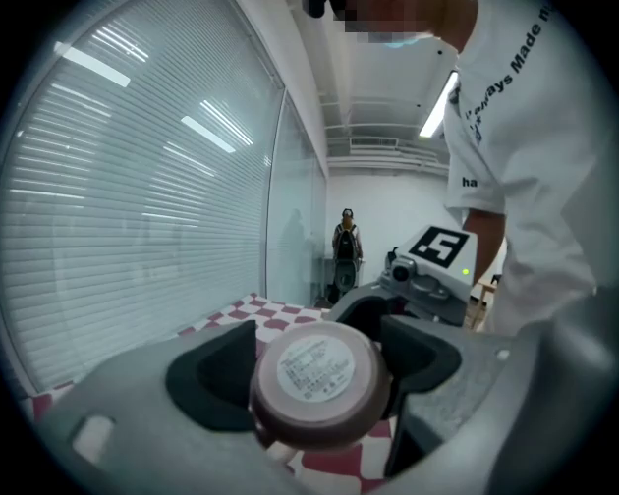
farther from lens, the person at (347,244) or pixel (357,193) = pixel (357,193)
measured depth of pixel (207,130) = 0.45 m
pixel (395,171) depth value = 2.99 m
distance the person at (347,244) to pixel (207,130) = 2.11 m
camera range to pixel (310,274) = 2.11 m
